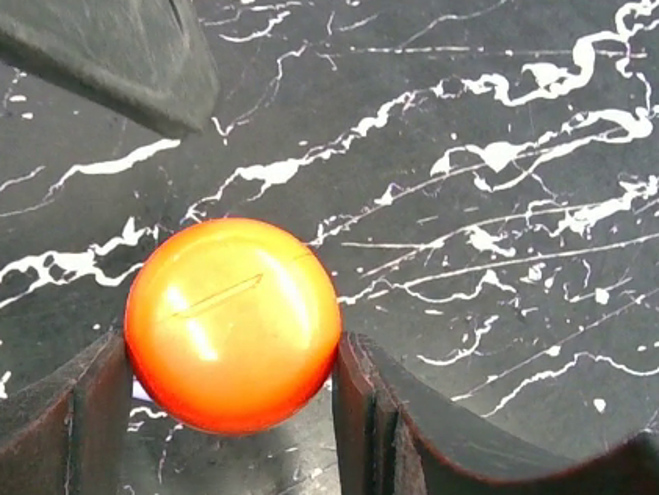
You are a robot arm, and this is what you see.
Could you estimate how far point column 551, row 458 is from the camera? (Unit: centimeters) 7.4 centimeters
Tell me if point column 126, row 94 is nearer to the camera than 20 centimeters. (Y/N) Y
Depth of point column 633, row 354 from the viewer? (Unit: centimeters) 26.8 centimeters
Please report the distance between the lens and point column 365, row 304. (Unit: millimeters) 261 millimeters
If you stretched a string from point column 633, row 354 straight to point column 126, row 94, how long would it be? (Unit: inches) 9.2 inches
